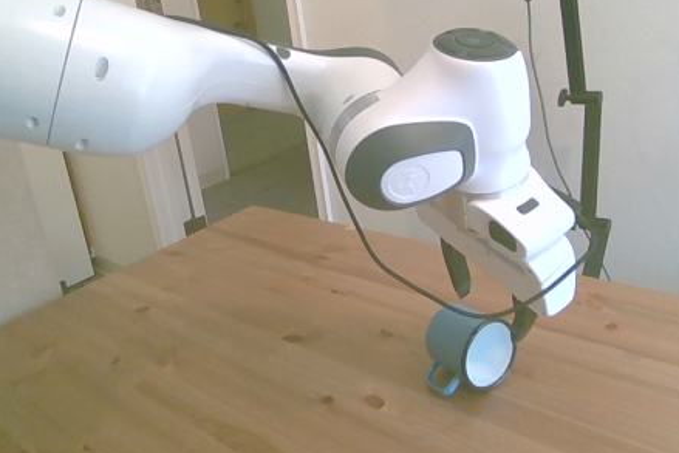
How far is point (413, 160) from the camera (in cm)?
47.8
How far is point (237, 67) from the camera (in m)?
0.520
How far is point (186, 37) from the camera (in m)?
0.428
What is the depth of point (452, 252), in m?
0.686
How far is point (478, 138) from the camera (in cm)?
50.4
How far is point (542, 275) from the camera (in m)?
0.531
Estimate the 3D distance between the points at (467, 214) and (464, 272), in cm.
17.0
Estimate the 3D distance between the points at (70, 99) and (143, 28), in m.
0.065
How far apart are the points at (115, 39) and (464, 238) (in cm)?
40.0
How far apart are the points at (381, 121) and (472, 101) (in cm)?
7.4
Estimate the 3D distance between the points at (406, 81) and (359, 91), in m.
0.046
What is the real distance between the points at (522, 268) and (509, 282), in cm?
3.1
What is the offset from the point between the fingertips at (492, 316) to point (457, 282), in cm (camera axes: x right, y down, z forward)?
-3.8, -3.5, 1.3
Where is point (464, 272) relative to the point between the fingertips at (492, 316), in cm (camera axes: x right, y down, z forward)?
-3.0, -4.7, 0.8
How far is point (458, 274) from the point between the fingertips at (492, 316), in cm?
6.0
